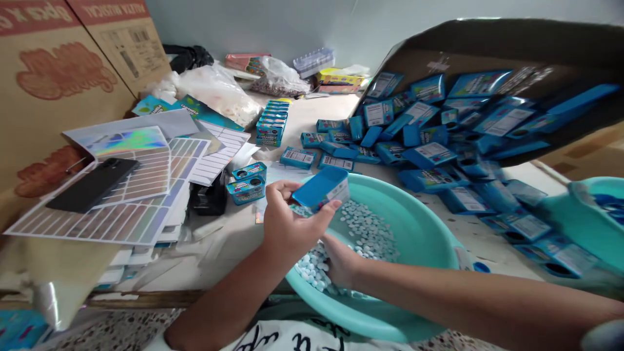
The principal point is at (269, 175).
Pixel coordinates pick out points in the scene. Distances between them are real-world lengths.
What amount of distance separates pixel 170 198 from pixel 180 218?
0.056 metres

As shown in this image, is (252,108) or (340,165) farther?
(252,108)

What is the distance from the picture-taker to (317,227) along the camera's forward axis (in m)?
0.186

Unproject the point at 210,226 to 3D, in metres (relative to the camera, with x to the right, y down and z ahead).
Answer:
(-0.129, 0.147, 0.337)

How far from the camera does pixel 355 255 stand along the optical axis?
0.241 metres

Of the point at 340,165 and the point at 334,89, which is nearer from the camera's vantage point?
the point at 340,165

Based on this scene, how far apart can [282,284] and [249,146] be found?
1.289 ft

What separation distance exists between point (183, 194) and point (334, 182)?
0.299 m

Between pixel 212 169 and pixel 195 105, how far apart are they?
0.278 metres

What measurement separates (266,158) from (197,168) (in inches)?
8.48

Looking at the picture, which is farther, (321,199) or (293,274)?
(293,274)

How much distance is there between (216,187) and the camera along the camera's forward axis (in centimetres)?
35.9

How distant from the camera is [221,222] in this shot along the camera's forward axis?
1.153ft

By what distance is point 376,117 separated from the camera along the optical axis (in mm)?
526

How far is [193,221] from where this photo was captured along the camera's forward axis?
34.8 centimetres

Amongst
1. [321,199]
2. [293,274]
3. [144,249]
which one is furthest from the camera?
[144,249]

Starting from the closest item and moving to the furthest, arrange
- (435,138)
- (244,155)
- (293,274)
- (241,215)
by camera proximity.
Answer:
(293,274) < (241,215) < (244,155) < (435,138)

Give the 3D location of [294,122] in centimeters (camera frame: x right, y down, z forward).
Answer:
(10.6, -29.6, 64.9)

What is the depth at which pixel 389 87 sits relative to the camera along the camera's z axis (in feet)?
1.738

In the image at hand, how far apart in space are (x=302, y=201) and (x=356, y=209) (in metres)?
0.272

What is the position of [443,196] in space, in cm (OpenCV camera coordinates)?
(47.7, 7.3, 42.6)

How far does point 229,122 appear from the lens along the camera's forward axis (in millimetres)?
479

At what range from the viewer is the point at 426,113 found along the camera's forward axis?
1.585ft
